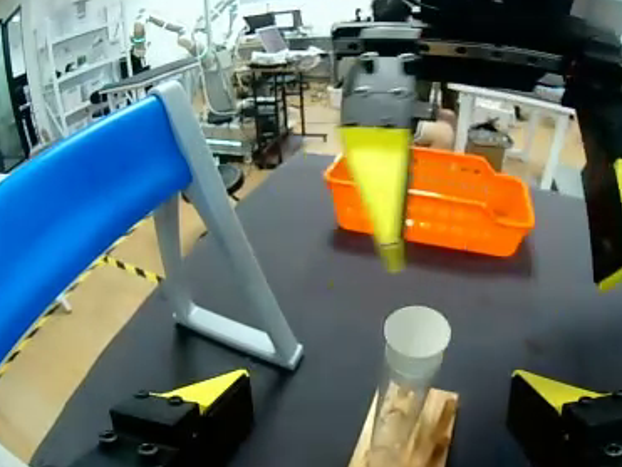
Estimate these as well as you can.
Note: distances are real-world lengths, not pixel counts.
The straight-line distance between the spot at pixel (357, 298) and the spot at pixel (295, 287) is 0.079 m.
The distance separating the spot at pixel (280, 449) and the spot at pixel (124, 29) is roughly 5.201 m.
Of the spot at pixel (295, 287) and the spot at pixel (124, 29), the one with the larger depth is the spot at pixel (124, 29).
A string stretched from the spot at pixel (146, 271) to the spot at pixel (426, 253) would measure 1.616 m.
